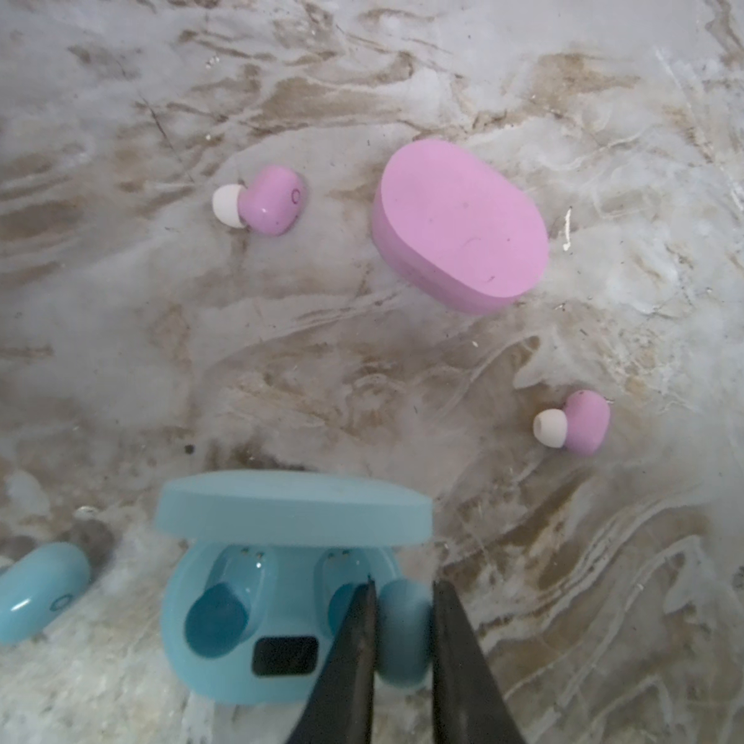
Could you estimate how far the held blue earbud is from the fingertips of the gripper in millimetres?
roughly 11 mm
The open blue case at column 217, row 676: offset from the fingertips, in the hand frame in millimetres?
left: 42 mm, down: 16 mm and back: 5 mm
does the gripper's pointing line pass within 40 mm of the shut pink case at column 459, row 225
no
